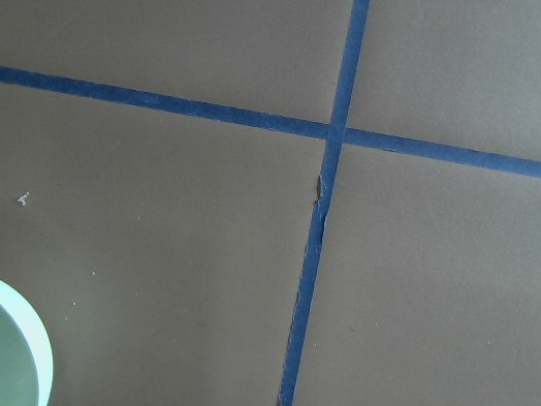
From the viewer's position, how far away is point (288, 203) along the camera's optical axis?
0.307 m

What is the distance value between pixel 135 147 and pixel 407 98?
6.88 inches

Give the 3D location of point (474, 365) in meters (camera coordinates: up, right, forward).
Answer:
(-0.107, 0.134, 0.315)

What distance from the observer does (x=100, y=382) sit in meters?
0.320

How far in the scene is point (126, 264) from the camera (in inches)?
12.28

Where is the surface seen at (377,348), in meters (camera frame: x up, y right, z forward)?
(-0.096, 0.070, 0.315)

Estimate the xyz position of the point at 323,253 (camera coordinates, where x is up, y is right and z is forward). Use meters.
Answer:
(-0.033, 0.034, 0.309)

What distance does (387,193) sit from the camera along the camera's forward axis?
305 mm

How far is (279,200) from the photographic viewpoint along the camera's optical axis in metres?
0.307

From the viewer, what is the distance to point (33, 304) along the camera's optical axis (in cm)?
31.6

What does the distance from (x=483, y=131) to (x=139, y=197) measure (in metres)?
0.223

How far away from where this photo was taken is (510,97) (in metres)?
0.299

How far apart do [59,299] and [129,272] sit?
50mm

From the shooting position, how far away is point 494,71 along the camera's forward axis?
0.297 meters

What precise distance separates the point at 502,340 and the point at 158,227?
0.236 meters

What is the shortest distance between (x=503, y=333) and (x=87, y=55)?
0.322 m

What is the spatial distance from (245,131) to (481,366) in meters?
0.218

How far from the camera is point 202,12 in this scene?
0.973 ft
